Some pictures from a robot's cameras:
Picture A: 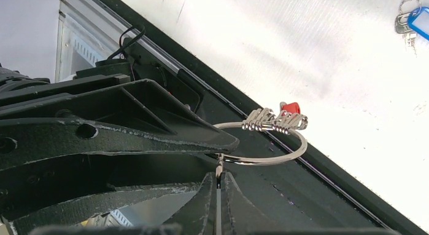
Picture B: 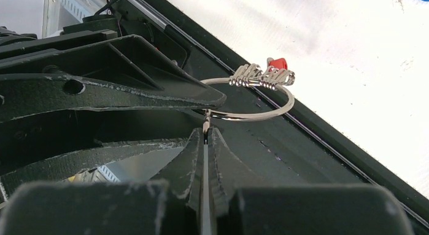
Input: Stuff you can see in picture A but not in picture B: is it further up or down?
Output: Up
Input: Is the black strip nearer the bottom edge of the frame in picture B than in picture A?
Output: No
